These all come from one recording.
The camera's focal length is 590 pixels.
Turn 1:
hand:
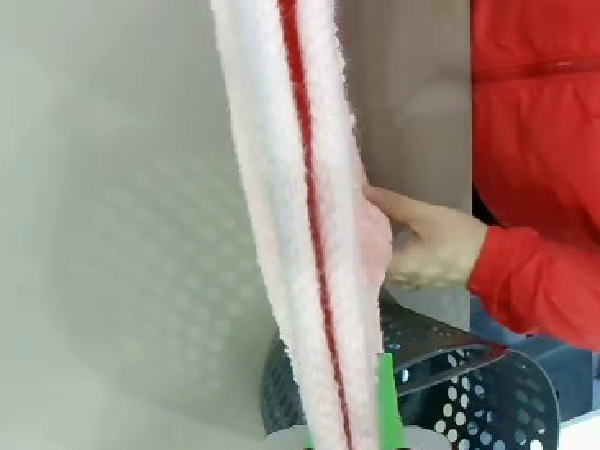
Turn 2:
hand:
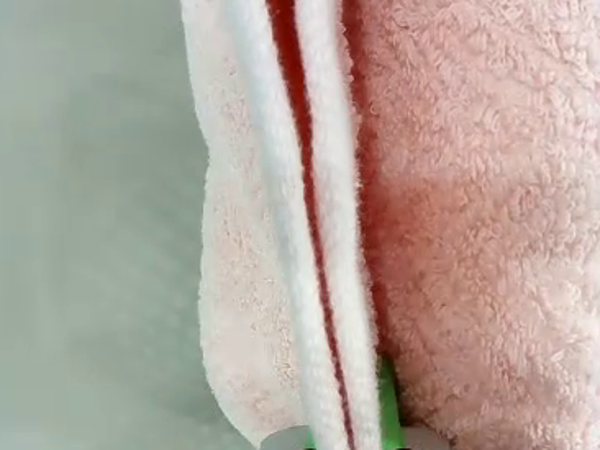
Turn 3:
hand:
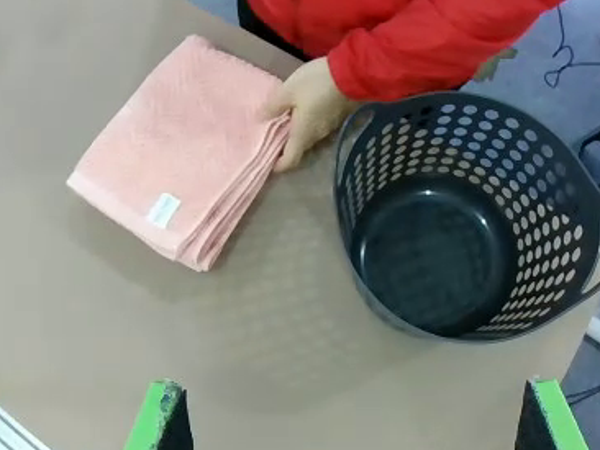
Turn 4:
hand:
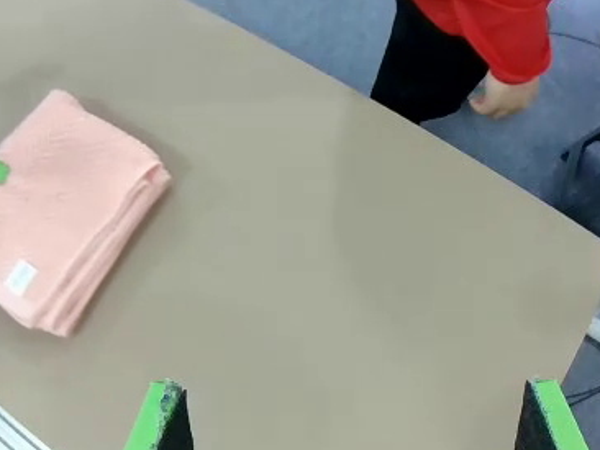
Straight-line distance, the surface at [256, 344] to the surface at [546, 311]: 36.1 cm.
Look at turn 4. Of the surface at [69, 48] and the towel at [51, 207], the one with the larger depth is the surface at [69, 48].
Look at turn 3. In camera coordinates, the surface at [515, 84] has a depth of 182.9 cm.
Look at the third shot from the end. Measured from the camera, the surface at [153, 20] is 48.8 cm away.
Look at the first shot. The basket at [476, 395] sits 55.9 cm from the camera.
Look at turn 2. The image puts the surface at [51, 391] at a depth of 51.9 cm.
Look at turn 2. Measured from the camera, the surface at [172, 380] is 55.2 cm away.
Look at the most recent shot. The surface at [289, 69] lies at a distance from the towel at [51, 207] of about 36.0 cm.
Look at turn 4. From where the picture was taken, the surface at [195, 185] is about 73.9 cm away.
